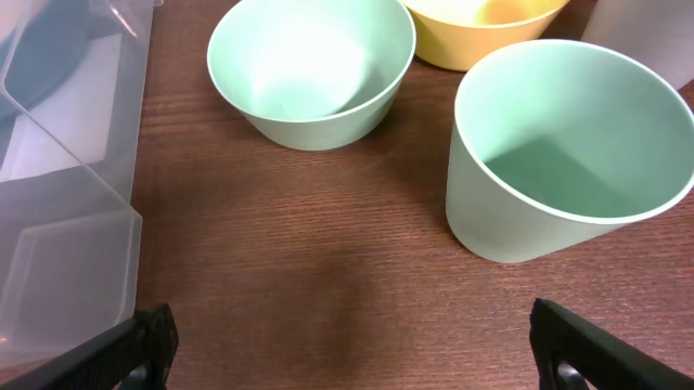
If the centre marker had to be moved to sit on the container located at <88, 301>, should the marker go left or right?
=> left
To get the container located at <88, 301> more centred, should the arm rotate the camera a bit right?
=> no
